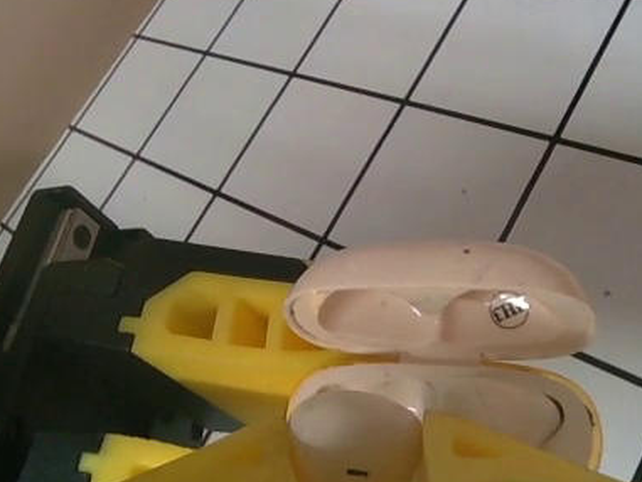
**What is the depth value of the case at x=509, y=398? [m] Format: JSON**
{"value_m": 0.10}

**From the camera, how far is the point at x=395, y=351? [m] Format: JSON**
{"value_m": 0.12}

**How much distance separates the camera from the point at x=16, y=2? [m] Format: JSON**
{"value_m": 0.58}

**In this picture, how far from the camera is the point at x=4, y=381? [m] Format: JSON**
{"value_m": 0.13}

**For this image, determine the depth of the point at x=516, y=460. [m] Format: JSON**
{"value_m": 0.08}

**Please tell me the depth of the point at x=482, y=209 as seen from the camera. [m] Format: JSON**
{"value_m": 0.35}

